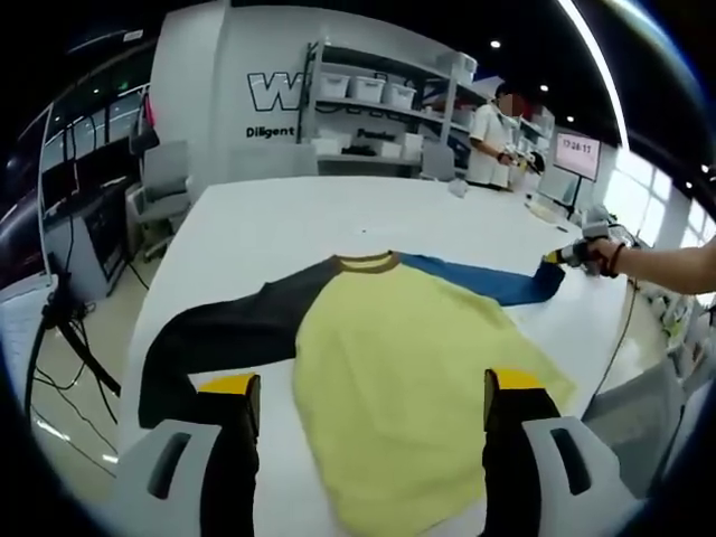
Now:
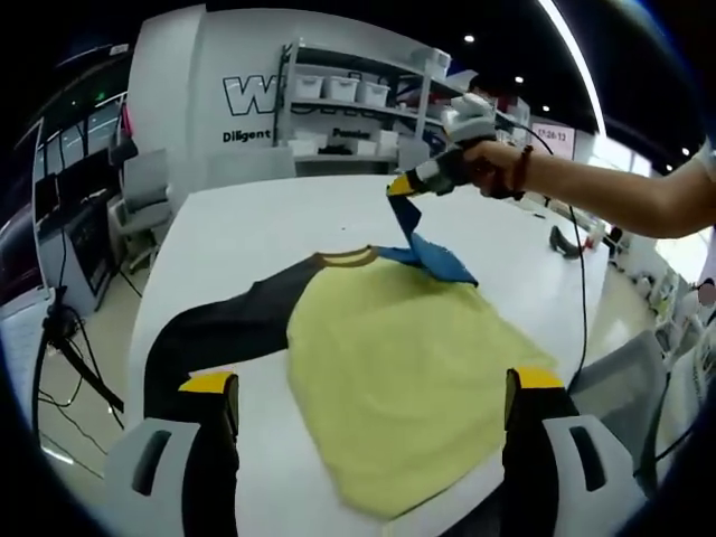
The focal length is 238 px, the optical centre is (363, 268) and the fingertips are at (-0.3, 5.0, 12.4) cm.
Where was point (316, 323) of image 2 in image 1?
[327, 332]
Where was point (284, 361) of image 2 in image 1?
[290, 371]
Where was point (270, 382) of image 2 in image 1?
[274, 391]
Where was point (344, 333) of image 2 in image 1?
[357, 344]
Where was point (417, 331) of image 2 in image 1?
[434, 347]
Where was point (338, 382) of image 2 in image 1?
[346, 397]
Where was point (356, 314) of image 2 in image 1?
[371, 325]
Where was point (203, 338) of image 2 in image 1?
[207, 339]
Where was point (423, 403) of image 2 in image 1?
[433, 426]
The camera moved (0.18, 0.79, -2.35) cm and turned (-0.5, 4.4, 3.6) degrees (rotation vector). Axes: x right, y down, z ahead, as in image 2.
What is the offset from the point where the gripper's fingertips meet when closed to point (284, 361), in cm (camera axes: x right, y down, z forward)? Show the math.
In image 1: (290, 371)
Lens distortion: too large to triangulate
Depth by eye ≈ 26.9 cm
Right of the camera ≈ -9.8 cm
Down from the camera ≈ 11.7 cm
From the fingertips = (right, down, depth) - fingertips = (-9.8, 11.7, 26.9) - (-0.3, 5.0, 12.4) = (-9.5, 6.7, 14.5) cm
Between the fingers? no
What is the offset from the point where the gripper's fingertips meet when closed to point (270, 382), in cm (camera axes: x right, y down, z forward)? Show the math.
In image 1: (274, 391)
Lens distortion: too large to triangulate
Depth by eye ≈ 24.1 cm
Right of the camera ≈ -10.9 cm
Down from the camera ≈ 13.4 cm
From the fingertips = (right, down, depth) - fingertips = (-10.9, 13.4, 24.1) - (-0.3, 5.0, 12.4) = (-10.6, 8.4, 11.7) cm
Between the fingers? no
